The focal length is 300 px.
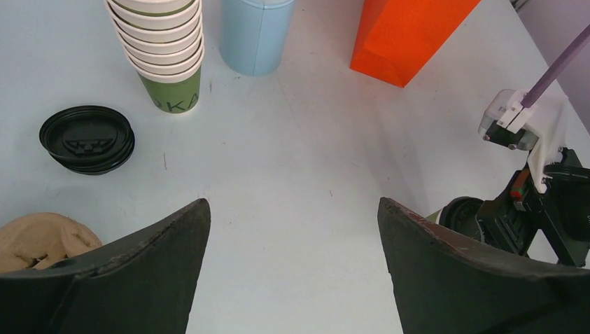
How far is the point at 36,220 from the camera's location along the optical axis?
0.926 feet

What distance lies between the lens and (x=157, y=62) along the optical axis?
32.0cm

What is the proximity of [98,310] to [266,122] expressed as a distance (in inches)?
16.56

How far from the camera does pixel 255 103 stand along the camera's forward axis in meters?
0.482

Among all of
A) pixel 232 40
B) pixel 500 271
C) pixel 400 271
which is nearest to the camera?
pixel 500 271

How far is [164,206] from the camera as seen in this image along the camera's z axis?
39.1 cm

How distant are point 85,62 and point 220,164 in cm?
25.2

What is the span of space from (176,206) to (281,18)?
0.290m

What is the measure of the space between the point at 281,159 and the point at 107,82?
0.277 m

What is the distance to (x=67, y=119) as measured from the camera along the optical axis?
0.369 metres

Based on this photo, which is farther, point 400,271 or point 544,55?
point 544,55

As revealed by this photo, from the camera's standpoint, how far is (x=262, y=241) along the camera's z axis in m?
0.403

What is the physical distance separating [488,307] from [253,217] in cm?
36.4

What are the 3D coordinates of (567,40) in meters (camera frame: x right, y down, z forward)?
(0.666, -0.307, 0.726)

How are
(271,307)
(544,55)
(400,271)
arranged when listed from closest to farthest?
(400,271), (271,307), (544,55)

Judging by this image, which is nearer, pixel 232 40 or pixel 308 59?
pixel 232 40

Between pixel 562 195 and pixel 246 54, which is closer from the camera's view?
pixel 562 195

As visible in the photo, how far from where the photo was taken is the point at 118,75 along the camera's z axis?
0.446 meters

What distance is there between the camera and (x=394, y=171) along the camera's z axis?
0.493 m

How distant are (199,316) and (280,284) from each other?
0.103 metres

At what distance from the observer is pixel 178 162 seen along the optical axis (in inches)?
16.41

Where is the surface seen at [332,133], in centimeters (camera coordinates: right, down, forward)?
(6.2, -5.5, 49.3)

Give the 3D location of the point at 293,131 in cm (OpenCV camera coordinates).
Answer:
(-0.2, -5.6, 47.8)
